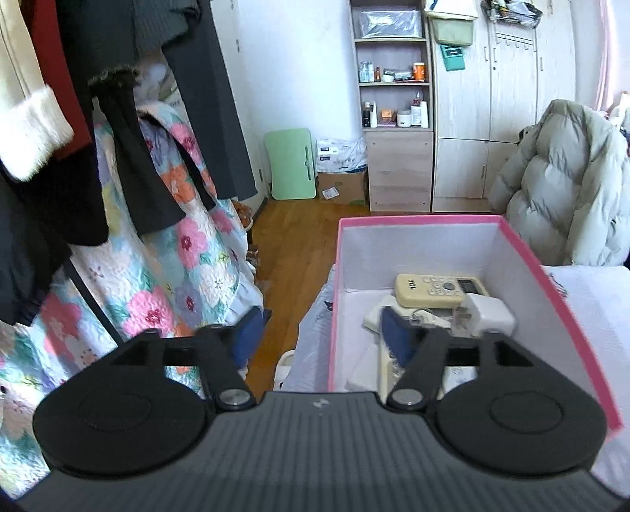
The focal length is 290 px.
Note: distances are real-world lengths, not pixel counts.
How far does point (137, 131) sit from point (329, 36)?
165.0cm

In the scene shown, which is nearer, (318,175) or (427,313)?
(427,313)

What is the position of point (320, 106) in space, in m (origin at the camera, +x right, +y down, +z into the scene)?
(0.008, -1.012, 2.014)

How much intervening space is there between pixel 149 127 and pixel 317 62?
1543 mm

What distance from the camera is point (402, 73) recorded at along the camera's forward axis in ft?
5.392

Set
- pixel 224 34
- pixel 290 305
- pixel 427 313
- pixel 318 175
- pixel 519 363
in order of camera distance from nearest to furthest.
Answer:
1. pixel 519 363
2. pixel 427 313
3. pixel 290 305
4. pixel 224 34
5. pixel 318 175

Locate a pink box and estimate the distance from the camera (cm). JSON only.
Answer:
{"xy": [551, 291], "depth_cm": 20.2}

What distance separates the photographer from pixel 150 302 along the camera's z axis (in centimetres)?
61.7

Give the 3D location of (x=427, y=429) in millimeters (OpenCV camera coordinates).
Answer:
(22, 37, 47)

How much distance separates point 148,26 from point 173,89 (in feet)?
0.871

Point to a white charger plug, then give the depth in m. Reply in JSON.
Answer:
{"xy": [488, 315], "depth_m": 0.266}

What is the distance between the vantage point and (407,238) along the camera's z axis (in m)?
0.336

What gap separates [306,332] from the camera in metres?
0.343

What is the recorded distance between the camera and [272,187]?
95.85 inches

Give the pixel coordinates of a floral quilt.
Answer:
[165,275]

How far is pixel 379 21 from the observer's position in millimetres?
1381

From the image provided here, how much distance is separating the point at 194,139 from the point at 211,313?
1.931ft

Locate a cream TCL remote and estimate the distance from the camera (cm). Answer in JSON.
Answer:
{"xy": [437, 290], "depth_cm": 32.7}

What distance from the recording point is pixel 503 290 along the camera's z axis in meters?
0.299

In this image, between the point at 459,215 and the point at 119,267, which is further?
the point at 119,267

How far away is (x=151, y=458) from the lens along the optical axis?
36mm
